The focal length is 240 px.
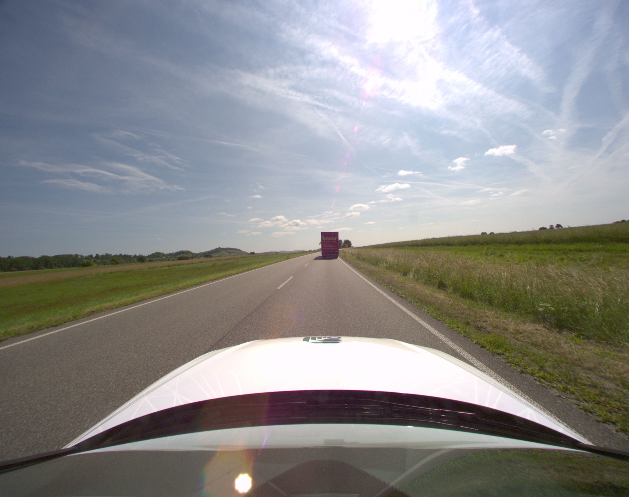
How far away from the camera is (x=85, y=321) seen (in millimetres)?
5755

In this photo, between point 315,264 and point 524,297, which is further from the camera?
point 315,264

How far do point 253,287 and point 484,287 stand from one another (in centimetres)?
803

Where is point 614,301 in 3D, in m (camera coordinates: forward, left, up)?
(4.02, -5.04, -0.91)

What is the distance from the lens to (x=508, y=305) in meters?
5.55

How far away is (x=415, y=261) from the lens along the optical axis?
44.1ft

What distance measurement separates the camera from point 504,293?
19.2ft

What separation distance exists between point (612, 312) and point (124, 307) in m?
11.4

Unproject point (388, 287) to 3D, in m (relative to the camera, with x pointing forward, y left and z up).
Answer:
(9.20, -2.71, -1.54)

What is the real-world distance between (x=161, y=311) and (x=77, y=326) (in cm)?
159

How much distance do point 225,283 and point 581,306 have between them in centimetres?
1187

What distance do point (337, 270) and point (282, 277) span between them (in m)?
4.85

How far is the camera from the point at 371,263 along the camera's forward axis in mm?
22059

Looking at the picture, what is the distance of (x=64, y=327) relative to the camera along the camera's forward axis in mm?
5267

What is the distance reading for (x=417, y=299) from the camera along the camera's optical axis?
22.2 feet

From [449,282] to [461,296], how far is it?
1.22m

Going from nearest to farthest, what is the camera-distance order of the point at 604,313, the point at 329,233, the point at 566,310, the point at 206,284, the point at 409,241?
the point at 604,313
the point at 566,310
the point at 206,284
the point at 329,233
the point at 409,241

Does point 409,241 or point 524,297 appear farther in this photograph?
point 409,241

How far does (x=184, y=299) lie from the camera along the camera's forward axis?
783cm

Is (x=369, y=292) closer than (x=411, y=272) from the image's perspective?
Yes

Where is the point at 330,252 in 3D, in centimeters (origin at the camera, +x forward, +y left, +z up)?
(3375, -166, -76)

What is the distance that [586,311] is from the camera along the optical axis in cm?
403

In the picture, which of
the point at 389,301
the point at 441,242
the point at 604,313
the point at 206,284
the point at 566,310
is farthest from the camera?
the point at 441,242
